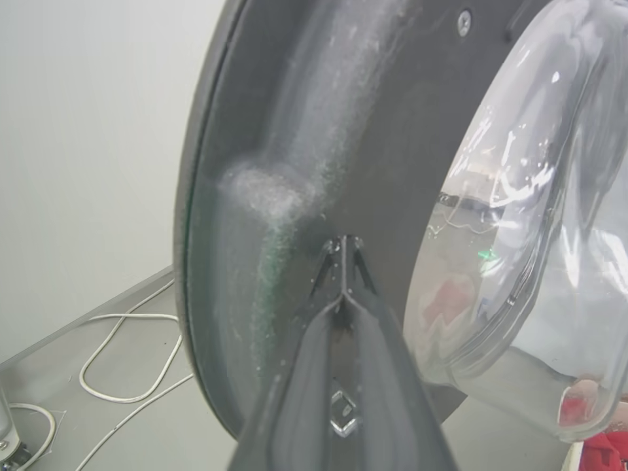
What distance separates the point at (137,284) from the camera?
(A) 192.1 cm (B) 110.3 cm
B
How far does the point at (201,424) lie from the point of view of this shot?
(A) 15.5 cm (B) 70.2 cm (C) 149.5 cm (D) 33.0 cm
B
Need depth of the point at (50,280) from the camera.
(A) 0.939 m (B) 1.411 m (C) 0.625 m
A
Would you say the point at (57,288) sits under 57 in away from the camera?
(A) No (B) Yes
B
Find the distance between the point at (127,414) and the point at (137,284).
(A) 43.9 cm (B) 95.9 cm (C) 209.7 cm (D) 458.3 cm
A
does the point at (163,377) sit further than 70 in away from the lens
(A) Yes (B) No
B
